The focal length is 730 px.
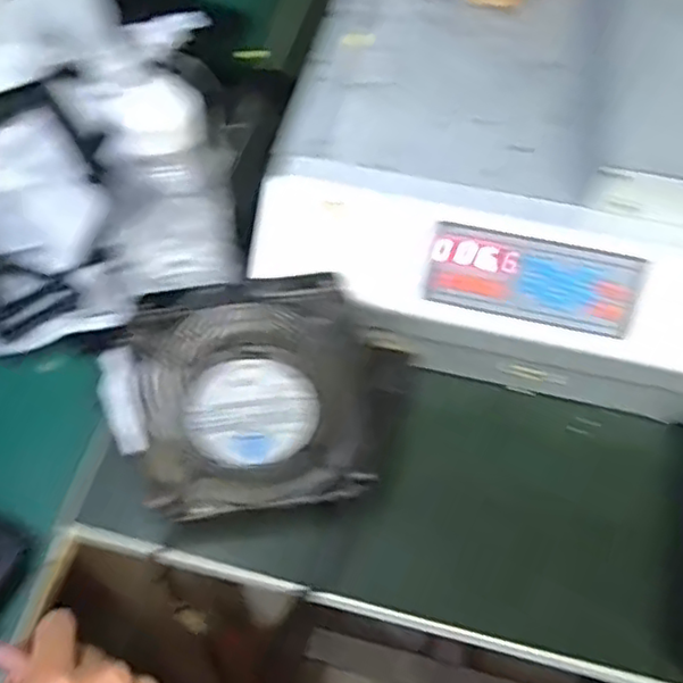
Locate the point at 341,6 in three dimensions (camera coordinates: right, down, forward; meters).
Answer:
(-0.001, -0.223, 0.482)

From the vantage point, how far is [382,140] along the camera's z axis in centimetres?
42.3

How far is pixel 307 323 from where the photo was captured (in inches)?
14.53

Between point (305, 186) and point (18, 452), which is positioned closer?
point (305, 186)

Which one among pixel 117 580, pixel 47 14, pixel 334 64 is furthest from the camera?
pixel 117 580

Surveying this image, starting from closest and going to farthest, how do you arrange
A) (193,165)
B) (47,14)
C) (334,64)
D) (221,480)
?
(221,480)
(334,64)
(47,14)
(193,165)

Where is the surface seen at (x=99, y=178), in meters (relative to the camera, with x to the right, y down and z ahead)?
(-0.180, -0.121, 0.533)

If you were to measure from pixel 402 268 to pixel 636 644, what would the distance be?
0.761 feet

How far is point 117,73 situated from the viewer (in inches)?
20.54

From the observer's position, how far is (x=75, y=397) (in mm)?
457

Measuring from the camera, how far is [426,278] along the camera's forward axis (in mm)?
393

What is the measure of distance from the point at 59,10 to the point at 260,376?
32.3cm

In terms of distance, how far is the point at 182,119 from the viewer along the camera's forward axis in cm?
54.8

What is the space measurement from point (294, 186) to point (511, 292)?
0.427 ft

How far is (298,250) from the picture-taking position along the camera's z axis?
395mm

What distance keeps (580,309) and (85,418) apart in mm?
298

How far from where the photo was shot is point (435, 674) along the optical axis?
97.9cm

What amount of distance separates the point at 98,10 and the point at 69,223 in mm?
150

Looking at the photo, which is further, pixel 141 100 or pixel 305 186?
pixel 141 100

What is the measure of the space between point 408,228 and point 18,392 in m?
0.27

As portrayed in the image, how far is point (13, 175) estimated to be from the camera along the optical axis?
0.52 meters

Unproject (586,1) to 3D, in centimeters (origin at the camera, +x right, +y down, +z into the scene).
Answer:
(15.5, -21.5, 46.5)

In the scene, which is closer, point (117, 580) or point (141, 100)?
point (141, 100)
